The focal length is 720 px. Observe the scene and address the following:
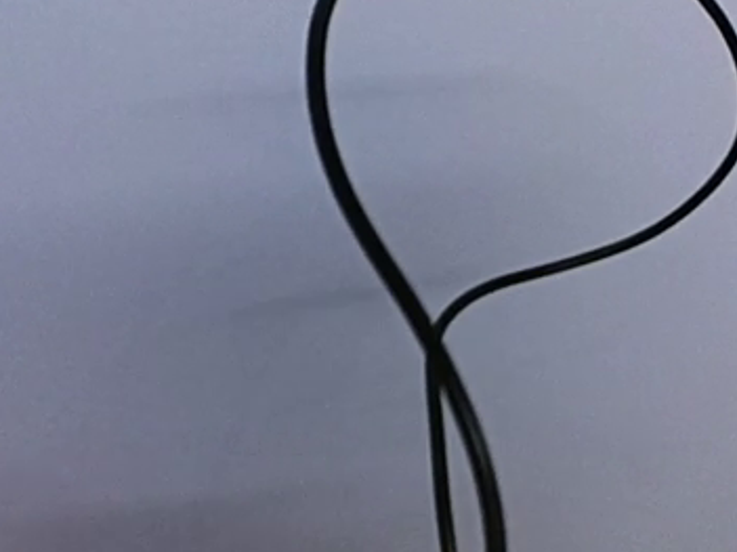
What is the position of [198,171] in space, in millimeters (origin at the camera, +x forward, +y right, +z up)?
(174, -42, 26)

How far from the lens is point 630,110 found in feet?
0.62

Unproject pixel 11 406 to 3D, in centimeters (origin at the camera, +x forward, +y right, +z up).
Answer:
(19.0, -10.4, -3.7)

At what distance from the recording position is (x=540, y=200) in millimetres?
197

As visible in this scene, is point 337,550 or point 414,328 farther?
point 337,550

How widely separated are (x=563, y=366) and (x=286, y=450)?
0.300 feet

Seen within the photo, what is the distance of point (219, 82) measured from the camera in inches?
6.54

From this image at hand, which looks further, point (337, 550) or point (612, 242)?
point (337, 550)

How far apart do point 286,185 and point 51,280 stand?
0.07 metres

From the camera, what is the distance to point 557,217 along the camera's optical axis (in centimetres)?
20.0

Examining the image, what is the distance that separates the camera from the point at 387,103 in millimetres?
177

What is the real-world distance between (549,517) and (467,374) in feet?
0.26

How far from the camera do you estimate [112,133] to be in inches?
6.51

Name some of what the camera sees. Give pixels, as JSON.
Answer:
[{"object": "black cable", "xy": [435, 341]}]

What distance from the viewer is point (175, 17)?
157 mm

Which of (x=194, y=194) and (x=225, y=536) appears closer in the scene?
(x=194, y=194)

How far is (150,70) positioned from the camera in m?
0.16

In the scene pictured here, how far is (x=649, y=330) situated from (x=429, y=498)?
0.09 metres
